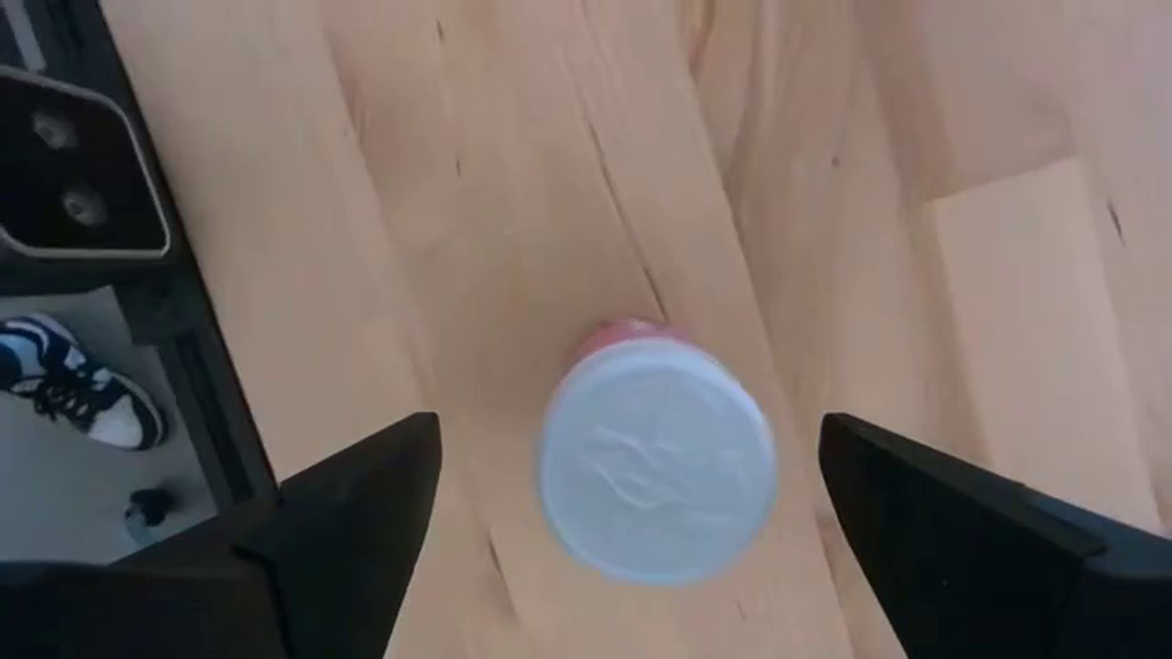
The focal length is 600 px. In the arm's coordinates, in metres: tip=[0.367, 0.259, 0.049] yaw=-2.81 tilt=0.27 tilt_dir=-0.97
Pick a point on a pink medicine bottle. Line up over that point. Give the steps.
Pink medicine bottle: at (654, 465)
Going straight down, the gripper lands at: (638, 434)
Offset right in the picture ≈ 0.002 m
Offset up in the picture ≈ 0.000 m
Picture right, in the arm's axes = (cos(yaw), sin(yaw)) = (cos(-2.81), sin(-2.81)) = (-0.946, -0.326)
Picture up, in the arm's axes = (-sin(yaw), cos(yaw)) = (0.326, -0.946)
Move = offset right × picture right + offset up × picture up = 0.002 × (-0.946, -0.326) + 0.000 × (0.326, -0.946) = (-0.002, -0.001) m
Target = tip + move = (0.367, 0.259) + (-0.002, -0.001) = (0.365, 0.258) m
Length of the move = √((-0.002)² + (-0.001)²) = 0.002 m
Lined up to begin with (within 0.02 m)? 0.002 < 0.02, so yes
